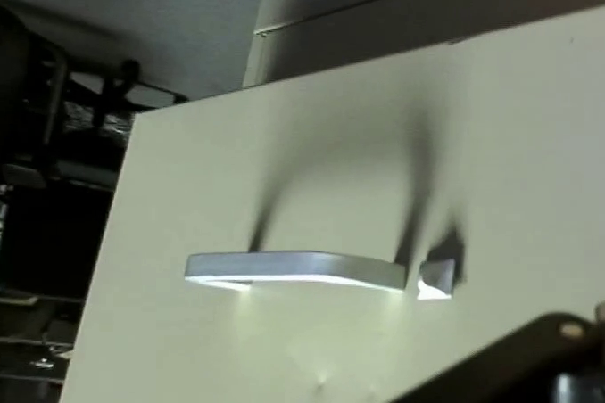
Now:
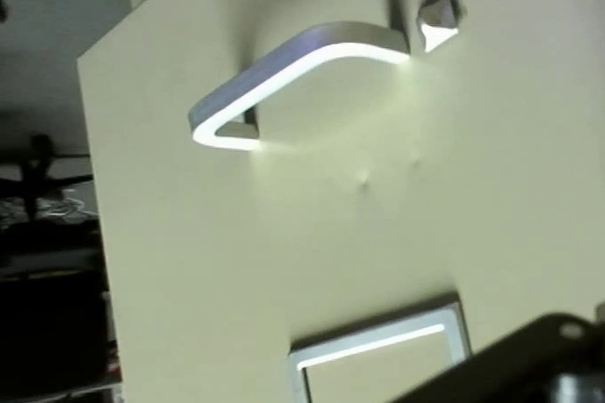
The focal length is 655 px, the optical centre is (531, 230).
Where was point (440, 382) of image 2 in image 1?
on the gripper
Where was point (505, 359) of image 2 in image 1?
on the gripper
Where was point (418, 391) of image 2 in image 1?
on the gripper
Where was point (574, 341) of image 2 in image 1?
on the gripper
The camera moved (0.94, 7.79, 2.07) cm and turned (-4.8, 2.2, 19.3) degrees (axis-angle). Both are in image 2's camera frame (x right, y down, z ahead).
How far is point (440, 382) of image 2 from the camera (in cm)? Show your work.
In image 1: it moves with the camera, so can't triangulate
Estimated depth ≈ 10.4 cm
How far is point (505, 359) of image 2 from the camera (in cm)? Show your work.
In image 1: it moves with the camera, so can't triangulate
Estimated depth ≈ 11.0 cm
